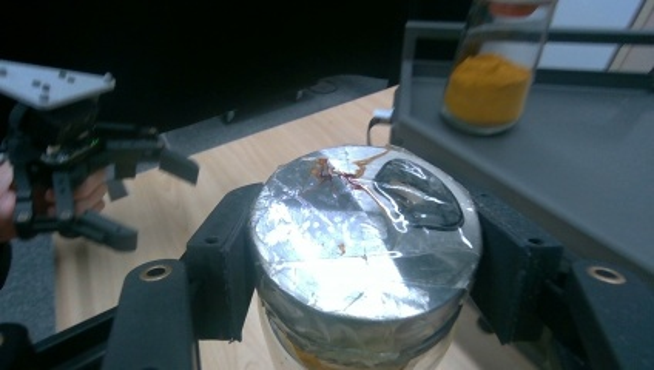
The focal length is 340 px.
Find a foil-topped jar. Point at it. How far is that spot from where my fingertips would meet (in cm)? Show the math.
Where the fingertips would meet: at (352, 205), depth ≈ 11.2 cm
Foil-topped jar: at (363, 232), depth ≈ 7.5 cm
Forward = object depth − fingertip depth = 7.5 − 11.2 = -3.7 cm
Right of the fingertips ≈ -0.1 cm
Down from the fingertips ≈ 0.4 cm
Straight-line distance = √(forward² + right² + down²) = √((-3.7)² + (-0.1)² + 0.4²) = 3.7 cm
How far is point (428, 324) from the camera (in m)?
0.068
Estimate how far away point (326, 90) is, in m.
1.961
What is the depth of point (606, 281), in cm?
6.1
